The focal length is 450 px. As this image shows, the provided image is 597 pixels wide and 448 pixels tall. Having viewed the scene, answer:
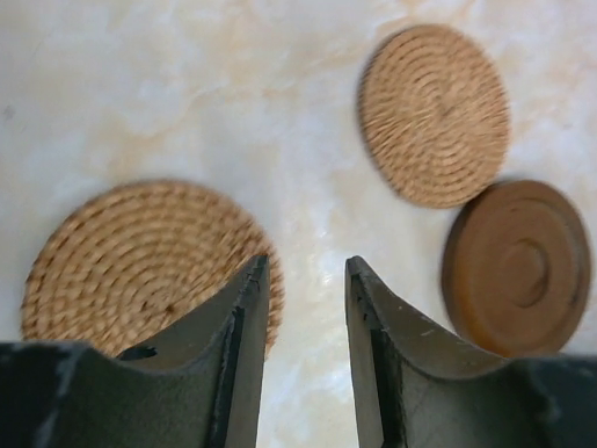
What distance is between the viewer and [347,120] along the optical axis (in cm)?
23.0

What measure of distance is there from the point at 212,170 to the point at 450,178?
0.426ft

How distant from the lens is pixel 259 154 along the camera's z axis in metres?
0.214

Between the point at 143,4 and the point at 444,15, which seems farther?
the point at 444,15

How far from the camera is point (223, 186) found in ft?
0.684

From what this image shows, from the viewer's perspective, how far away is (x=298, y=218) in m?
0.222

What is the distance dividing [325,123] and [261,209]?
54mm

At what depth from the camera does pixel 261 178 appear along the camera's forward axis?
8.45 inches

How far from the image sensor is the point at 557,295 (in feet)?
0.898

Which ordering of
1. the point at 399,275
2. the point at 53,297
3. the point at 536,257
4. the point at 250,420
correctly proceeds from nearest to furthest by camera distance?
1. the point at 250,420
2. the point at 53,297
3. the point at 399,275
4. the point at 536,257

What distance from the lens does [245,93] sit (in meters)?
0.211

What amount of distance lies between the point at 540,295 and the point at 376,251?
0.114 metres

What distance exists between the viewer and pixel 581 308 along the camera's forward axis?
280 millimetres

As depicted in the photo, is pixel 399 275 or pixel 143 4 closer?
pixel 143 4

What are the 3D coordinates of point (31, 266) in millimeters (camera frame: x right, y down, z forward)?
(-107, 17, 182)

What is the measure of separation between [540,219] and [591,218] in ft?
0.191

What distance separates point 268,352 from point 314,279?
4.1 cm

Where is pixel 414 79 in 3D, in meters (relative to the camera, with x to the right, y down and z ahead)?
(0.062, -0.077, 0.239)

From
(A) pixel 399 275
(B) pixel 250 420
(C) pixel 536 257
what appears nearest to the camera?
(B) pixel 250 420

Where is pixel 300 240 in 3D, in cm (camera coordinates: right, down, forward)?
(0.1, 0.8, 22.3)

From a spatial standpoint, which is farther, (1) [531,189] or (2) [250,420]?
(1) [531,189]

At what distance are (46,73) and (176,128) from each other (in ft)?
0.180

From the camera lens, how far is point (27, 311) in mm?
178
